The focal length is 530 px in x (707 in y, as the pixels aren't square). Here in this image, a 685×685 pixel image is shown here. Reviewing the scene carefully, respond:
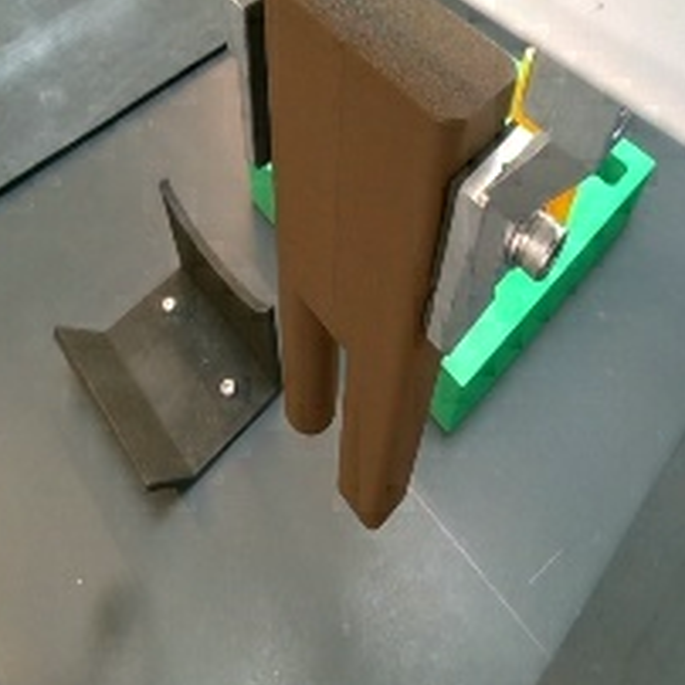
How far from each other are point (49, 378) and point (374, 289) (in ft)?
1.09

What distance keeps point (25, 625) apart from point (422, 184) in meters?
0.33

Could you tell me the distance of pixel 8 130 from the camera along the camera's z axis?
0.46 m

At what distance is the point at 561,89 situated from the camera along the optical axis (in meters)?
0.09

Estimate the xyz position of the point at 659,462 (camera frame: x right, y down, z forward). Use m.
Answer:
(0.213, 0.061, 0.365)

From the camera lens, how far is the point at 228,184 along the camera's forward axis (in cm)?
47.3

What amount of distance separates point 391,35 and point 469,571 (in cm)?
27.6

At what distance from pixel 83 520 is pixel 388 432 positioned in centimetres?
25.8

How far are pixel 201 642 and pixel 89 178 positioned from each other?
0.33m

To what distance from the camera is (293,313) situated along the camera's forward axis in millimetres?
190

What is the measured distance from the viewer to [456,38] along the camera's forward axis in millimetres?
112

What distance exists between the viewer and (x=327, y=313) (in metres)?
0.17

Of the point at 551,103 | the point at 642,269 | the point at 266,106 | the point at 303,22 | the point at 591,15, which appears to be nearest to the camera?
the point at 591,15

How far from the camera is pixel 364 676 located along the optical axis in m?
0.31

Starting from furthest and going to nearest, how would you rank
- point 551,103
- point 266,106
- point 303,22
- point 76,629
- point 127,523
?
point 127,523, point 76,629, point 266,106, point 303,22, point 551,103

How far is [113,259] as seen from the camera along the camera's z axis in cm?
43.5

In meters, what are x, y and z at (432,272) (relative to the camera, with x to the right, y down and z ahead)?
(0.021, -0.012, 0.127)

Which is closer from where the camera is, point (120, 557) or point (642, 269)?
point (120, 557)

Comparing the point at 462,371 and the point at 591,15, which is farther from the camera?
the point at 462,371

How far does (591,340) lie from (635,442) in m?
0.06

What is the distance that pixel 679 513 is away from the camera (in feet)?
1.06

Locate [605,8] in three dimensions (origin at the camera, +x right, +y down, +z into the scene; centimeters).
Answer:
(3.3, -3.2, 6.7)

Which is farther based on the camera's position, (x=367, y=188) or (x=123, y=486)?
(x=123, y=486)
